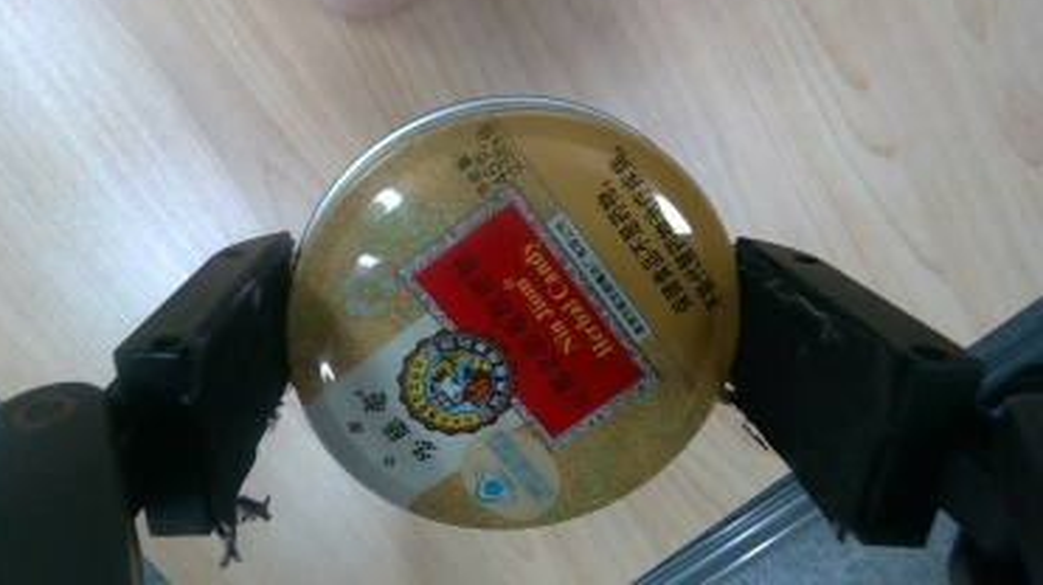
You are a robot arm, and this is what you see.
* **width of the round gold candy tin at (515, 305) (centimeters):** 7
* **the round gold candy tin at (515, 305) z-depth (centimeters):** 9
